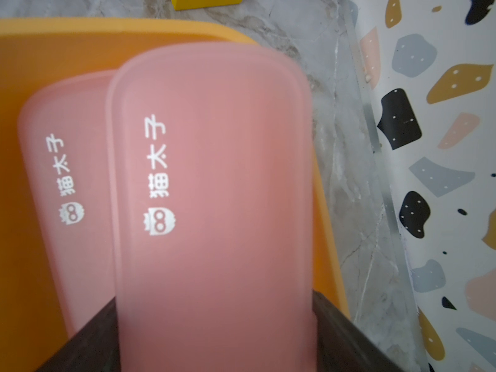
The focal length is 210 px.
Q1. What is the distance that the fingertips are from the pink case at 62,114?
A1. 10.7 cm

